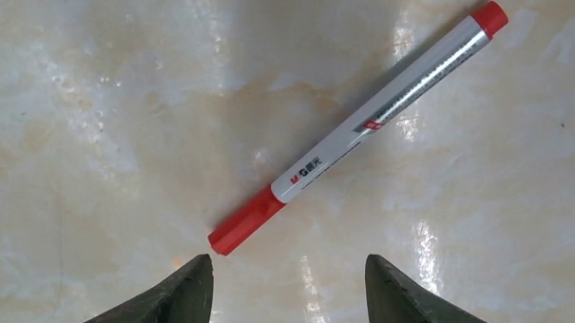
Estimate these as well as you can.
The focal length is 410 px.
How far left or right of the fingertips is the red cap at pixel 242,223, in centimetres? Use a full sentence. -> The left/right displacement of the red cap at pixel 242,223 relative to the tool tip is 2.1 centimetres to the left.
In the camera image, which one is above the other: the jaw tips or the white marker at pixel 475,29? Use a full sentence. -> The white marker at pixel 475,29 appears above the jaw tips in the camera image.
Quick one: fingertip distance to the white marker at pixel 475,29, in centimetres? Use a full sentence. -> The gap between the jaw tips and the white marker at pixel 475,29 is about 9.7 centimetres.
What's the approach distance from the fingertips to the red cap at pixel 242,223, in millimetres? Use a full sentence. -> Along where the gripper points, the separation between its tips and the red cap at pixel 242,223 is 27 millimetres.
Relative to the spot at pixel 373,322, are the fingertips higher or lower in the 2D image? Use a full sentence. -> The fingertips are higher in the 2D image.
